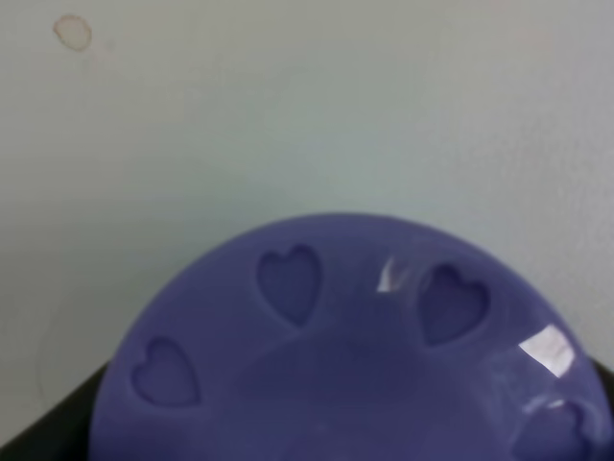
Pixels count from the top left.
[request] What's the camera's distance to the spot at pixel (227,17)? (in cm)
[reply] 13.3
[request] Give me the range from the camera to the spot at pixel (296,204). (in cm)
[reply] 13.0
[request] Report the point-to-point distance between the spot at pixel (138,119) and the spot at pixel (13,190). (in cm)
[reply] 3.3
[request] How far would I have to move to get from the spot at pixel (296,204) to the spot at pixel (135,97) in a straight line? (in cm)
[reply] 4.4
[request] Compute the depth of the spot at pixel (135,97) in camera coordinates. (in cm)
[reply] 13.4
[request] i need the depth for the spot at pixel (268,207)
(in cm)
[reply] 13.0
